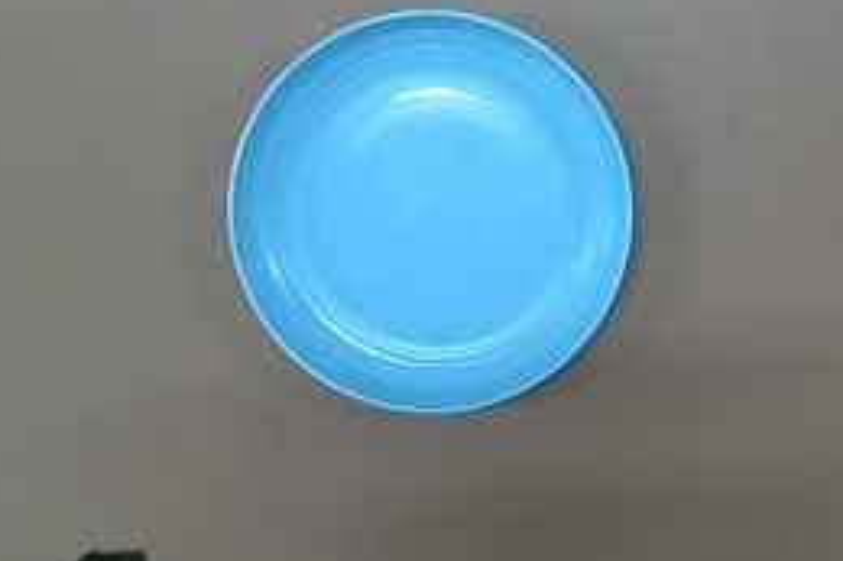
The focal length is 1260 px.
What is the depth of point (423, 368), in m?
0.629
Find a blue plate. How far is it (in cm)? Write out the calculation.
Position in the image: (426, 183)
Edges: (228, 210), (630, 210)
Apparent size = 630 - 228 = 402 px
Actual size: about 19.7 cm
Distance = focal length * actual size / apparent size = 1260 * 19.7 / 402 = 61.7 cm
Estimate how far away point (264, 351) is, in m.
0.641
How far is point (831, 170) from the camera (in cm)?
63.3
